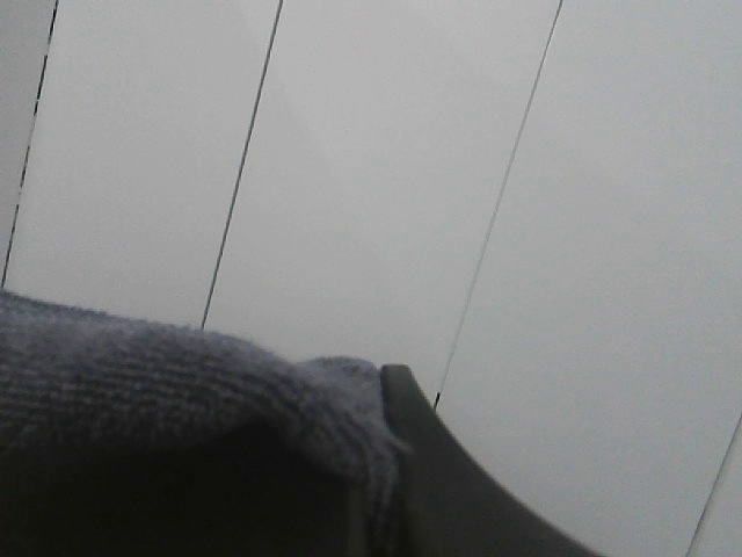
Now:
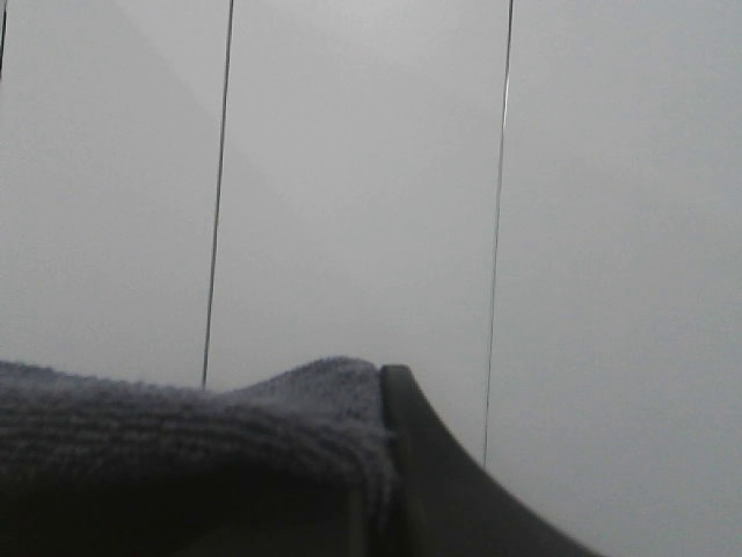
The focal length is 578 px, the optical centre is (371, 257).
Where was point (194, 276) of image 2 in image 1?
[220, 193]
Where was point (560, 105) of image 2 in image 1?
[582, 106]
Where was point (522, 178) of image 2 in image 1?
[530, 167]
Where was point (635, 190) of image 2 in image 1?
[628, 201]
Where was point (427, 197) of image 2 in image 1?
[440, 167]
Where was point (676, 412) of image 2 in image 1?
[609, 396]
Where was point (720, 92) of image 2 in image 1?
[731, 126]
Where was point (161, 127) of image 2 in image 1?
[212, 49]
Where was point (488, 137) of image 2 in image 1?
[509, 123]
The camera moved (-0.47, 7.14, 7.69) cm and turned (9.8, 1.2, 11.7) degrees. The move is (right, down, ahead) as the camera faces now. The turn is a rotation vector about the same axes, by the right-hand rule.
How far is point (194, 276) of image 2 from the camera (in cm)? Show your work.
Same point in image 1: (220, 193)
Lens distortion: small
Corrected for the turn = (220, 193) rotated by (-9.8, -1.2, -11.7) degrees = (207, 325)
Parallax in y = 325 - 276 = 49 px
Pixels from centre = 325 - 257 = 68 px
Depth = (focal length × move down - pixels from centre × move ahead) / parallax = (578 × 7.14 - 68 × 7.69) / 49 = (4126.92 - 522.92) / 49 = 3604 / 49 = 73.6 cm
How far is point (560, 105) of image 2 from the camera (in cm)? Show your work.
Same point in image 1: (582, 106)
Lens distortion: small
Corrected for the turn = (582, 106) rotated by (-9.8, -1.2, -11.7) degrees = (538, 172)
Parallax in y = 172 - 105 = 67 px
Pixels from centre = 172 - 257 = -85 px
Depth = (focal length × move down - pixels from centre × move ahead) / parallax = (578 × 7.14 - (-85) × 7.69) / 67 = (4126.92 - (-653.65)) / 67 = 4780.57 / 67 = 71.4 cm
